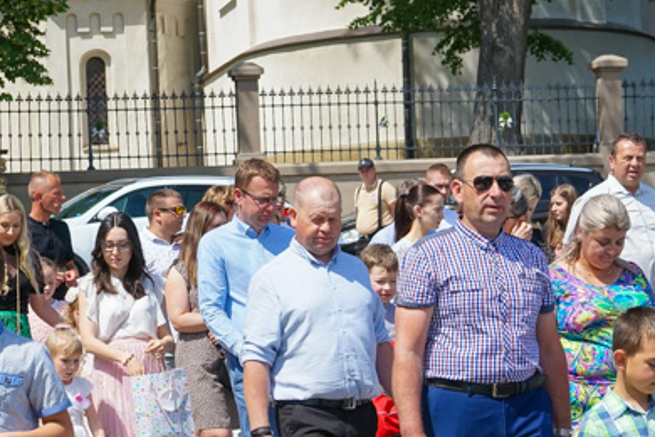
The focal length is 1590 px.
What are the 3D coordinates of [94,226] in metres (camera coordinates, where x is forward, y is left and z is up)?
(20.48, 2.99, -0.10)

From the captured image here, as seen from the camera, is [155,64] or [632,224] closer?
[632,224]

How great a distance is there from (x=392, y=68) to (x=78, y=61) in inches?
480

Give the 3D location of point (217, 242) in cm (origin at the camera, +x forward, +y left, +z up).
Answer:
(820, 57, -13)

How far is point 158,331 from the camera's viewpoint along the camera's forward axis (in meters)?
9.04

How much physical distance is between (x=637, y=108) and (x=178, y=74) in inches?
533

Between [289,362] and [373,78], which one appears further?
[373,78]

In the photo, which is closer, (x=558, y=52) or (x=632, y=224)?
(x=632, y=224)

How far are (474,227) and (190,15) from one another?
1617 inches

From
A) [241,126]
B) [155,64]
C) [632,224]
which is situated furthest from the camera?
[155,64]

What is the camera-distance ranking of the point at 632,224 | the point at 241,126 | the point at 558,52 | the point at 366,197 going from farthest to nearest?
the point at 558,52 → the point at 241,126 → the point at 366,197 → the point at 632,224

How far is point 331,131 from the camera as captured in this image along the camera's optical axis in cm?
2948

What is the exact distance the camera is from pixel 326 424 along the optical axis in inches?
255

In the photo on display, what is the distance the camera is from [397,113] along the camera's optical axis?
33.2m

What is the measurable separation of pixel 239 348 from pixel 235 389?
0.84 m

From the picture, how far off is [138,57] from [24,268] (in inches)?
1445

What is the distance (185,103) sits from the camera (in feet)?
123

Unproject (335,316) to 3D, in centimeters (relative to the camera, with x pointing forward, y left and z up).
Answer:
(658, -3, -41)

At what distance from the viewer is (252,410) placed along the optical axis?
261 inches

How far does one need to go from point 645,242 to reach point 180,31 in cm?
3729

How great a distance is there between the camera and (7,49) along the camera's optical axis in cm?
2731

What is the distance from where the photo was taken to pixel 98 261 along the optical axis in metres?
8.96

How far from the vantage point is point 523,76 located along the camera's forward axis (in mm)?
31085
